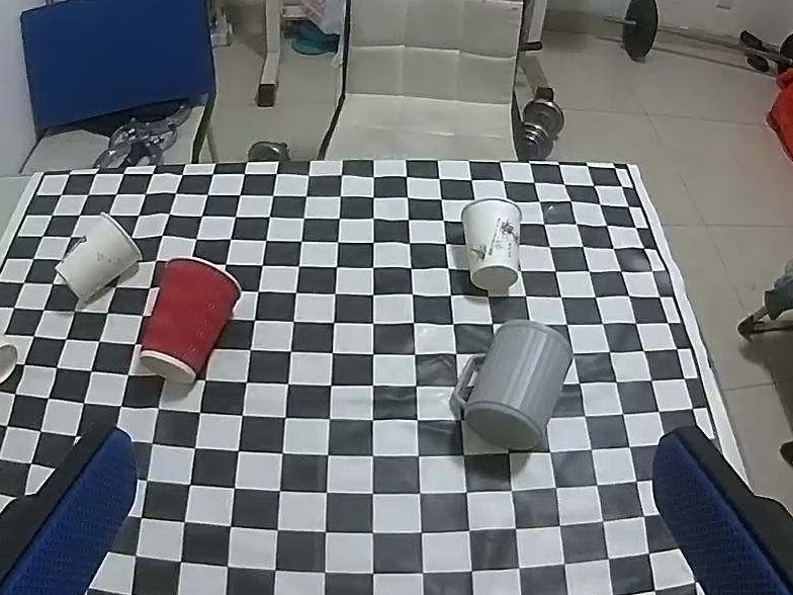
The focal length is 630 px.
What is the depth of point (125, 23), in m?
1.260
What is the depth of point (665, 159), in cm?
203.3
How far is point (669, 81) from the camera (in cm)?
238.9
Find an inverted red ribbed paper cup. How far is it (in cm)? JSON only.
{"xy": [189, 320], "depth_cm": 59.6}
